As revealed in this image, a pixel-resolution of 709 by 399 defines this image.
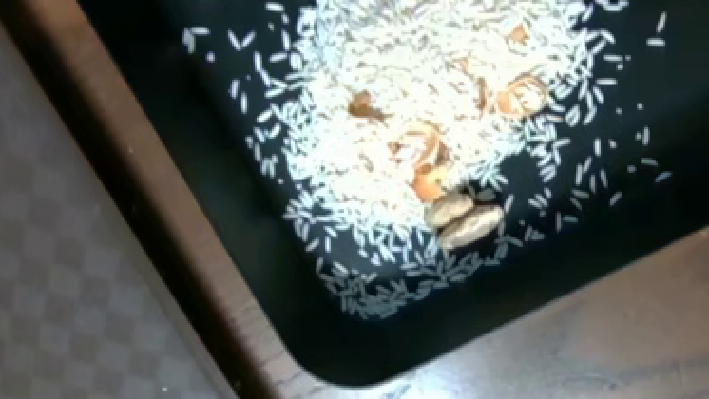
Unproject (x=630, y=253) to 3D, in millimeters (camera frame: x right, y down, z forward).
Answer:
(93, 18, 197)

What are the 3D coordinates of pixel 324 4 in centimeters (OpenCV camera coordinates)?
(-1.0, -6.9, 22.7)

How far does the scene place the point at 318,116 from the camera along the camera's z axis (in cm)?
23.3

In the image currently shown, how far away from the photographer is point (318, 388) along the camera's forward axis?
25.9cm

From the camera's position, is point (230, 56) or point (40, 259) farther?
point (40, 259)

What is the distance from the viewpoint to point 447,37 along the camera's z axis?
0.220 m

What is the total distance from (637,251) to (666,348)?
0.224 ft

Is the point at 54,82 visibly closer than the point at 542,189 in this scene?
No

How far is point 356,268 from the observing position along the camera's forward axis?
0.243m

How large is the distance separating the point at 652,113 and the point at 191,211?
180 mm

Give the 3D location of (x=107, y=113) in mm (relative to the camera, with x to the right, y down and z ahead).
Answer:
(-92, -32, 250)

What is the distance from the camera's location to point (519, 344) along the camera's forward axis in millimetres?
243

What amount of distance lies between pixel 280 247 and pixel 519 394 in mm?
115

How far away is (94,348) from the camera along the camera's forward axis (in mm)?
264

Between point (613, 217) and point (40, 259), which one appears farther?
point (40, 259)

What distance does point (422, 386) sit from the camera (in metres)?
0.252

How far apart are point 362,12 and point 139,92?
79mm

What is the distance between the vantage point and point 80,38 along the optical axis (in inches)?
9.69

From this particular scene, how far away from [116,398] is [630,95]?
9.39 inches

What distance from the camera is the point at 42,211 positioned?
0.257m

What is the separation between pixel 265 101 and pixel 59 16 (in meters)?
0.082
